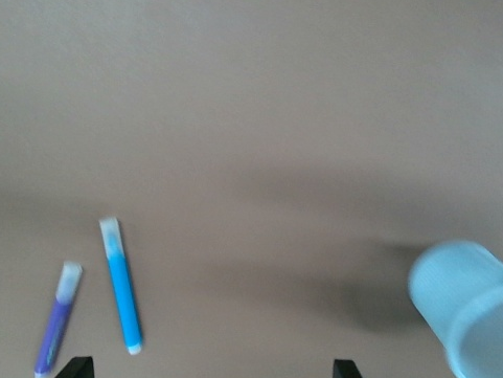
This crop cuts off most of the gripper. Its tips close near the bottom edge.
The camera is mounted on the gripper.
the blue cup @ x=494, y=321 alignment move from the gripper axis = 9.1 inches right and 1.9 inches down.
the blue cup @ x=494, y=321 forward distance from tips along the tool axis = 7.1 inches.
